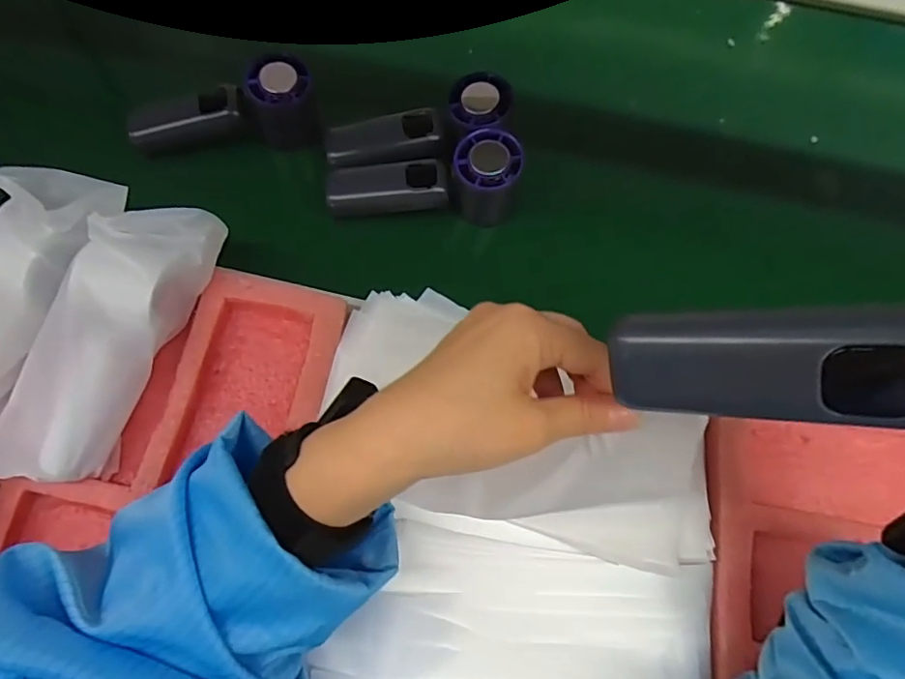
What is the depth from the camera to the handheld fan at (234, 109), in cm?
45.4
